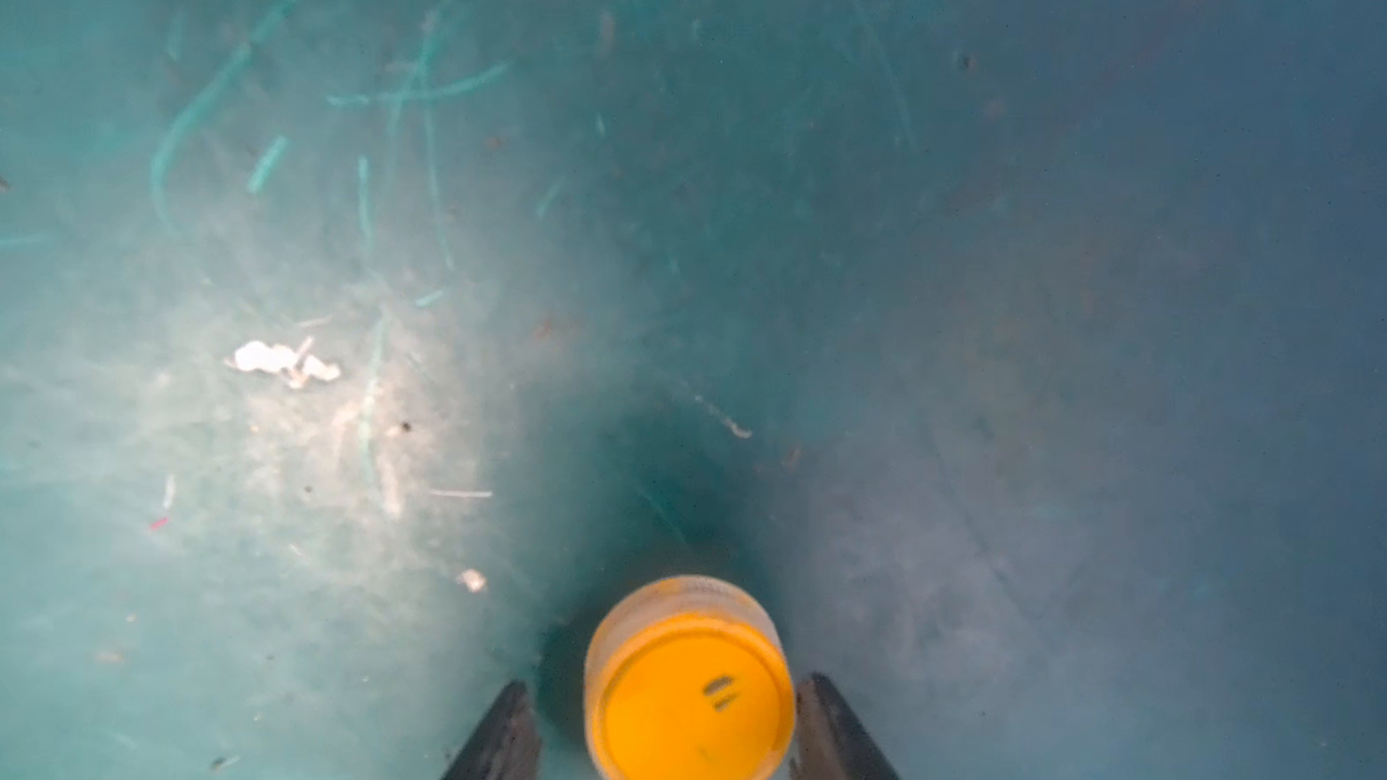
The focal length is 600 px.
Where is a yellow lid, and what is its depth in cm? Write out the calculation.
Location: (691, 691)
Opposite edges: (586, 703), (792, 688)
Size in pixels = √((792 - 586)² + (703 - 688)²) = 207 px
Actual size ≈ 3.1 cm
Depth = focal length × actual size / size in pixels = 600 × 3.1 / 207 = 9.0 cm
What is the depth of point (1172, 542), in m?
0.110
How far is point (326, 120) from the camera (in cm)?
8.4
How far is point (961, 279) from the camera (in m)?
0.097
